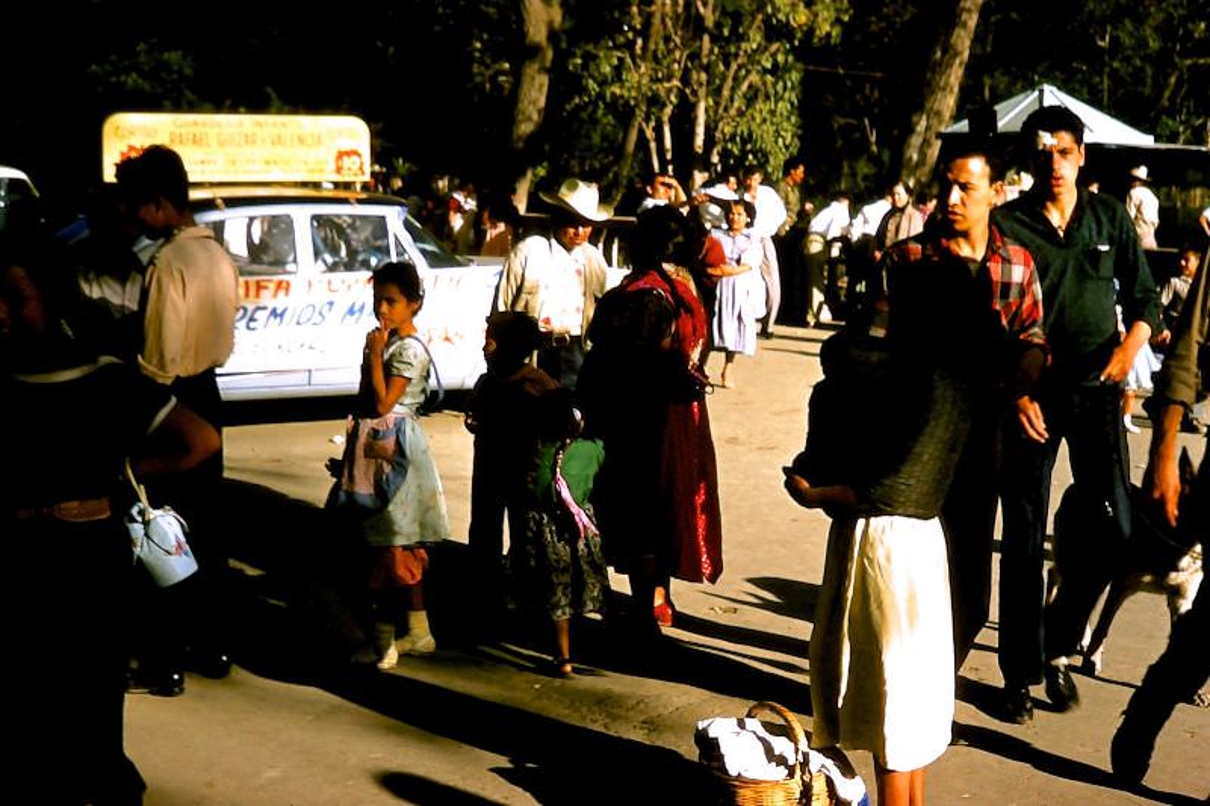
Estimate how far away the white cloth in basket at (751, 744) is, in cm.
456.6
